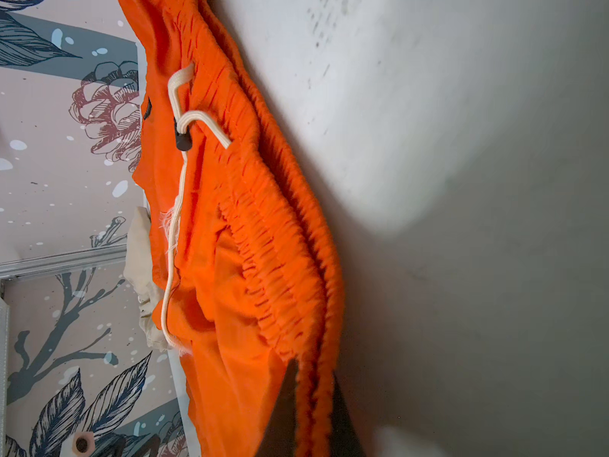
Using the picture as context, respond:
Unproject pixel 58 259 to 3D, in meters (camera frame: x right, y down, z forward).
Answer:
(-0.730, 0.087, 0.776)

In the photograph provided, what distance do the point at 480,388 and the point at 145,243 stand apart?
64.6 centimetres

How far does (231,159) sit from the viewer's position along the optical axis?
12.2 centimetres

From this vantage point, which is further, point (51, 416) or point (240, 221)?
point (51, 416)

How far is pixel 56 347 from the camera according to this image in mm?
699

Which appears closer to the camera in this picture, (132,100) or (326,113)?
(326,113)

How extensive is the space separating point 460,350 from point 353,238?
43 mm

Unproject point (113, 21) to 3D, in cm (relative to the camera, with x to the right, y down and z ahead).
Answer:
(-31.1, -31.7, 41.9)

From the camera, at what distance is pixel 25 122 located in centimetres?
48.5

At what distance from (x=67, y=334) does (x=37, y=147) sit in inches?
18.96

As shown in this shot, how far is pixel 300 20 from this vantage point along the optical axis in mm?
95

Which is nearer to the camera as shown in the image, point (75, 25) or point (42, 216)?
point (75, 25)

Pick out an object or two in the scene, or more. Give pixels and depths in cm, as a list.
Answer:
- beige shorts (141, 277): 62.6 cm
- orange shorts (246, 237): 11.4 cm

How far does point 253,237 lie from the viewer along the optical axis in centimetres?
10.8

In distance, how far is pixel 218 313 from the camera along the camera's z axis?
14.3cm

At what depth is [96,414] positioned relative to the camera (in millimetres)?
666

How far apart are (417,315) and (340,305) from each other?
0.076 feet

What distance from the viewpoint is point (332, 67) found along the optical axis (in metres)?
0.09
